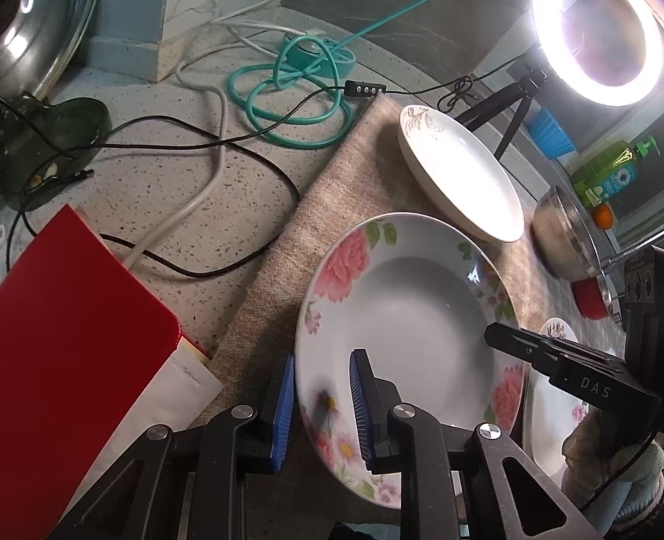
**In terms of distance from the camera, does the surface at column 464, row 331 exceed the surface at column 378, row 196? Answer yes or no.**
no

**Which lies at a shorter distance from the camera: the surface at column 371, row 447 or the surface at column 304, row 505? Answer in a sentence.**
Between the surface at column 371, row 447 and the surface at column 304, row 505, the one more in the foreground is the surface at column 371, row 447.

**Checking: how far is the surface at column 396, row 202 from my camera right now? Answer in a sentence.**
The camera depth at the surface at column 396, row 202 is 22.9 centimetres.

**In this picture, how far from the camera is the surface at column 546, row 418? Answer in a sentence.**
The distance from the camera to the surface at column 546, row 418 is 21.2 centimetres.

**depth of the surface at column 281, row 204
Answer in a sentence.**
The camera sees the surface at column 281, row 204 at a depth of 22.0 centimetres.

**Measure how far the surface at column 371, row 447 and the surface at column 464, row 331 are from each other. Answer in a sentence.**
As the crow flies, the surface at column 371, row 447 to the surface at column 464, row 331 is 15.0 centimetres.

**How far off is the surface at column 396, row 202 from the surface at column 378, row 196? Answer in a sentence.**
As the crow flies, the surface at column 378, row 196 to the surface at column 396, row 202 is 1.7 centimetres.

